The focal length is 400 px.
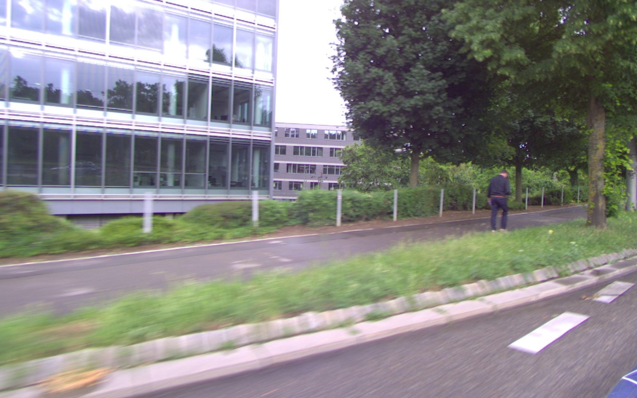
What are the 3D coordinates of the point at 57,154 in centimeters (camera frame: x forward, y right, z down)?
(2057, -1353, -219)

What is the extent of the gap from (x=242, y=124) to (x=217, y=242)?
18.4m

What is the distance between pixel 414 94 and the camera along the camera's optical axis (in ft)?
46.4

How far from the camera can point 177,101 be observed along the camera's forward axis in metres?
28.8

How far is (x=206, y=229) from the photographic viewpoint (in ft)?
28.1

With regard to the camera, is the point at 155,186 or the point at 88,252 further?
the point at 155,186

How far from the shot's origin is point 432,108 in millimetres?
13781

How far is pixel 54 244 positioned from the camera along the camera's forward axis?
673cm

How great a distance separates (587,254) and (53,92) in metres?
28.7

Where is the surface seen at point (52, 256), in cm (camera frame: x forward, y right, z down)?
(663, -438, 91)

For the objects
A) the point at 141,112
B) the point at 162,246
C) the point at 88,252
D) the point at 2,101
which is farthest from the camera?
the point at 141,112

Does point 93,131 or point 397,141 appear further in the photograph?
point 93,131

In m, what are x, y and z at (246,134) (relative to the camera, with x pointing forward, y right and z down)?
(25.95, -4.64, -4.05)

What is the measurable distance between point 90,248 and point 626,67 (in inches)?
511

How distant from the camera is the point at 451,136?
48.4ft

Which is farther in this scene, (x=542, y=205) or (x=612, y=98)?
(x=542, y=205)

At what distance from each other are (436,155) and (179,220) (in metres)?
10.4

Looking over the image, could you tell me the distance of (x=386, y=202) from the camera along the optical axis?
12.8 metres

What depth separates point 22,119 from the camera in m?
19.5

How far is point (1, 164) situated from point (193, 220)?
51.6ft

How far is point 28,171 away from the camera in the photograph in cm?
1993

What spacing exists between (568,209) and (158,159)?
2175cm

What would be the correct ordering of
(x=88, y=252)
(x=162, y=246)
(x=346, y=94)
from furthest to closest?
1. (x=346, y=94)
2. (x=162, y=246)
3. (x=88, y=252)
